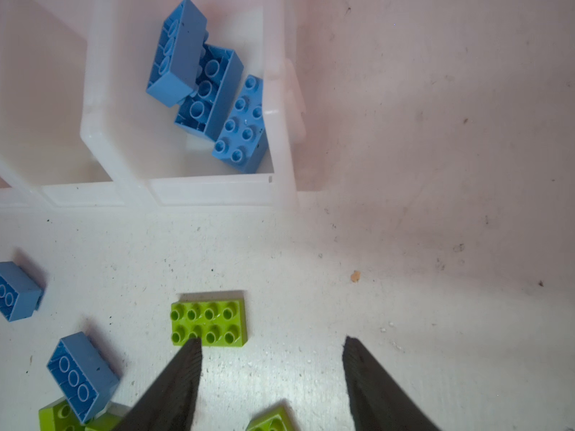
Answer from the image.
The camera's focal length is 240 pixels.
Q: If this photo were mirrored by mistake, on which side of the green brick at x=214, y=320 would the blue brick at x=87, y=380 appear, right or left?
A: right
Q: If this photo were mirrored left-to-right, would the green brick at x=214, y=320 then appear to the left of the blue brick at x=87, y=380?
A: yes
